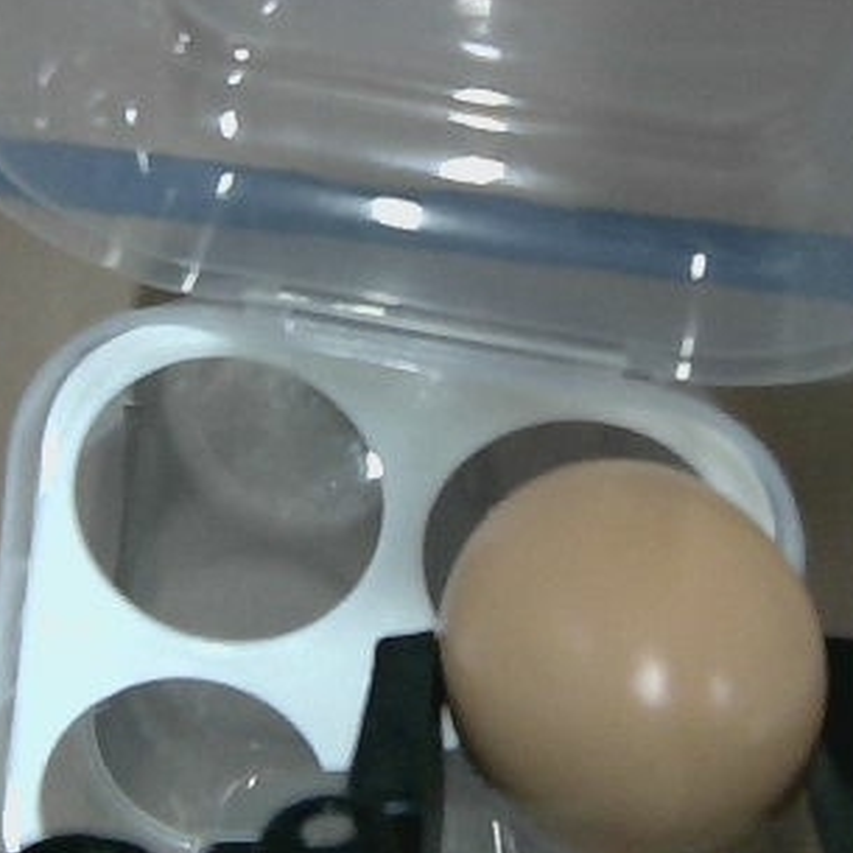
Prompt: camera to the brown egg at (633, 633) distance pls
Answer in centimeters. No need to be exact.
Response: ~14 cm

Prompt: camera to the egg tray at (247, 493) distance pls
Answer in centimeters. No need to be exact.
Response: ~20 cm

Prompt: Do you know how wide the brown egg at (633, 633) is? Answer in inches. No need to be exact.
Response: ~2 in

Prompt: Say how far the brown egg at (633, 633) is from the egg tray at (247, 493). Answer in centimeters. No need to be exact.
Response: ~8 cm

